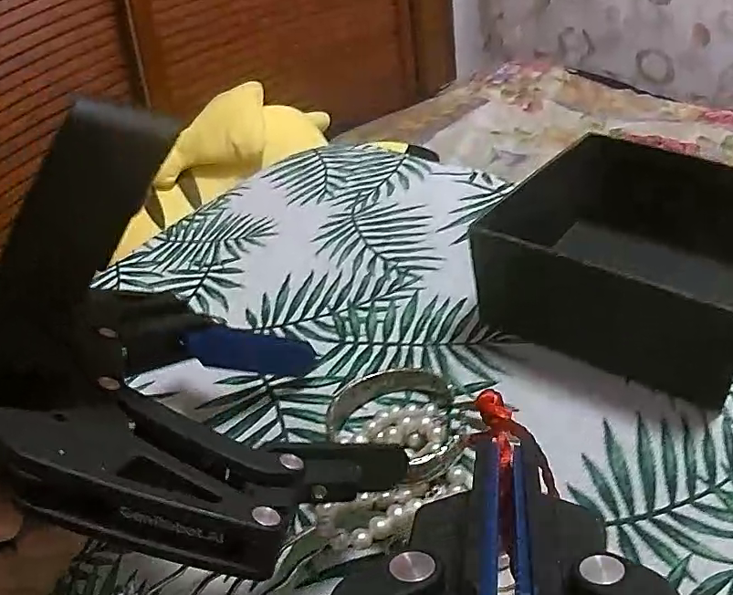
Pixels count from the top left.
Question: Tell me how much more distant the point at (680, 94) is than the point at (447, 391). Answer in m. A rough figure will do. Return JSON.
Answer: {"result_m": 1.52}

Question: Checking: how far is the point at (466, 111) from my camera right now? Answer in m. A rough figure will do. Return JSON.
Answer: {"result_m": 1.20}

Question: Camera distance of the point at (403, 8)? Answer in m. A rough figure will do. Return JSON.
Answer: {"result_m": 1.31}

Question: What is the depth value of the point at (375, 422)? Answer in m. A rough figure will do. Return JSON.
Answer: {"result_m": 0.23}

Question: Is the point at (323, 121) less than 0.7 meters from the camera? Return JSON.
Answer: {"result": false}

